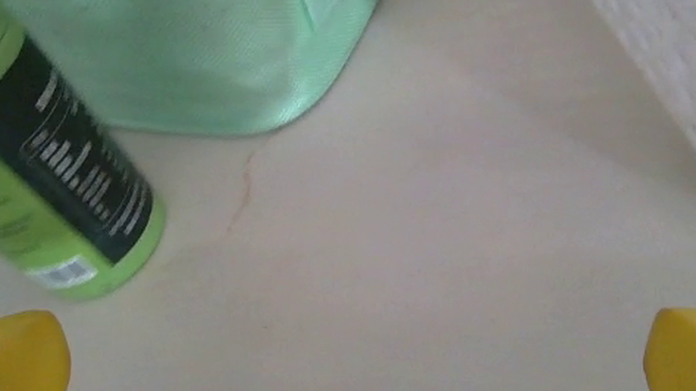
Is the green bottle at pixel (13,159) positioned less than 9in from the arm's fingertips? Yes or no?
Yes
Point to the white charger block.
This photo doesn't show any white charger block.
